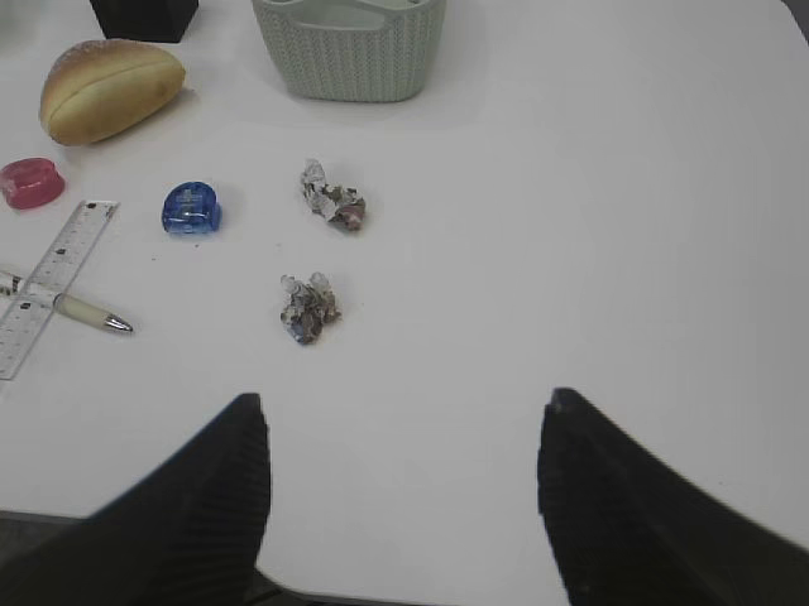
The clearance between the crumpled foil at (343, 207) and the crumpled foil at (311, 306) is 48 mm.
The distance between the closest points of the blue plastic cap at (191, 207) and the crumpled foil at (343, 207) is 58 mm.
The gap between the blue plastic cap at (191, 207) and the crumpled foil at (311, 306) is 83 mm.
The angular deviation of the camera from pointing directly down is 35°.
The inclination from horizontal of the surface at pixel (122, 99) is 87°.
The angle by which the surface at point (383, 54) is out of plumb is 9°.
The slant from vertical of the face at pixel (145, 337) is 90°.
